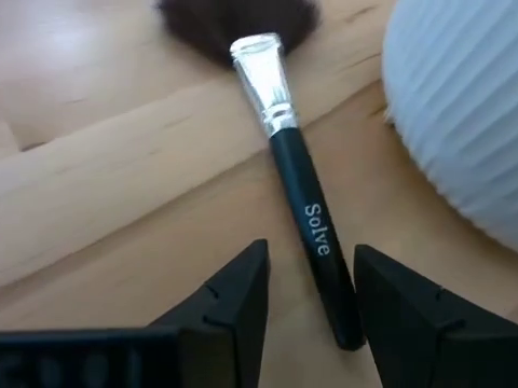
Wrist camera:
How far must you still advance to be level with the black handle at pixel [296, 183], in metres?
0.011
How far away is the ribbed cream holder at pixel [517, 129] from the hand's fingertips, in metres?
0.064
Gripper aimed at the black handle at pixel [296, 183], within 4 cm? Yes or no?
yes
